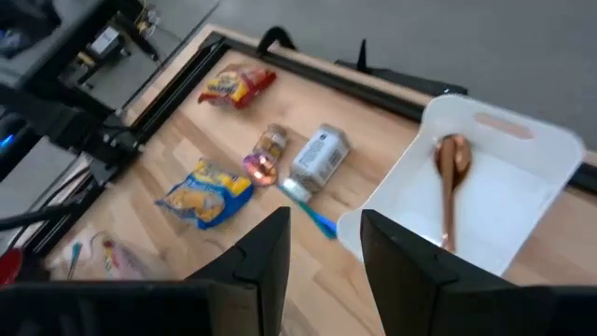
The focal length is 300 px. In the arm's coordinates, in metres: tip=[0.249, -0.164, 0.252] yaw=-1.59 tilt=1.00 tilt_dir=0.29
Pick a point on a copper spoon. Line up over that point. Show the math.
Copper spoon: at (452, 150)
Where the gripper would land: (418, 312)
Error right in the image: about 0.075 m
Error up in the image: about 0.164 m
Image right, in the arm's axes = (cos(yaw), sin(yaw)) = (cos(-1.59), sin(-1.59)) = (-0.019, -1.000)
Image up, in the arm's axes = (-sin(yaw), cos(yaw)) = (1.000, -0.019)
Move = error right * image right + error up * image up = 0.075 * (-0.019, -1.000) + 0.164 * (1.000, -0.019) = (0.163, -0.078) m
New position = tip + move = (0.249, -0.164) + (0.163, -0.078) = (0.412, -0.242) m
Length of the move = sqrt(0.163^2 + (-0.078)^2) = 0.181 m
Already lined up (within 0.02 m)? 0.181 >= 0.02, so no
